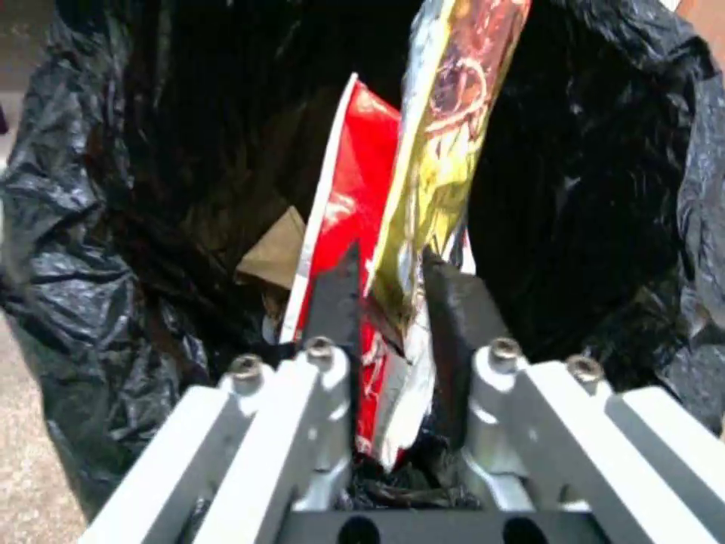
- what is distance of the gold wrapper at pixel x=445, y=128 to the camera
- Looks like 12.2 cm.
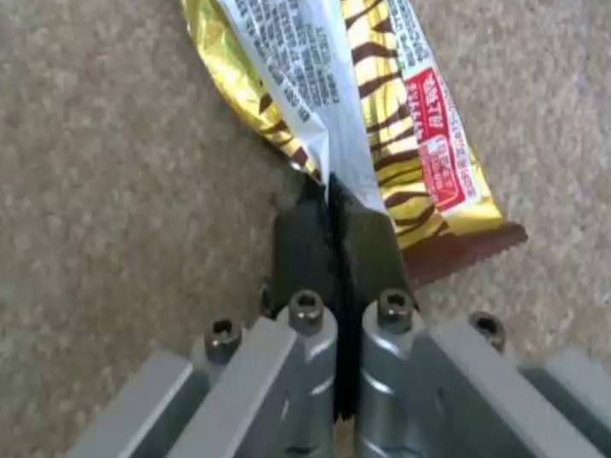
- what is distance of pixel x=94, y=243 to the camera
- Looks like 10.5 cm.
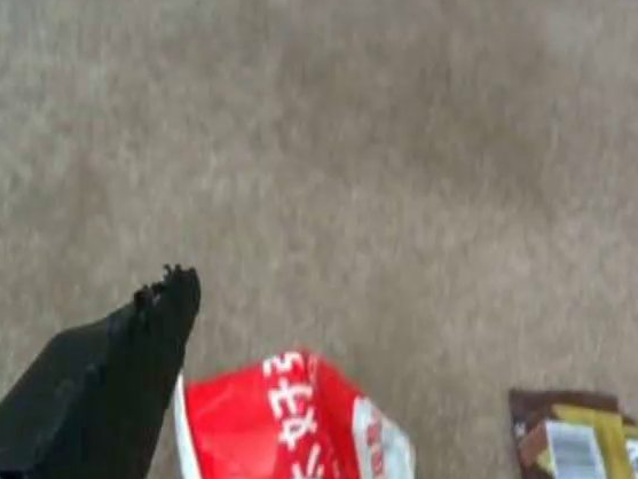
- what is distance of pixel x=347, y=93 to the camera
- Looks like 35.6 cm.
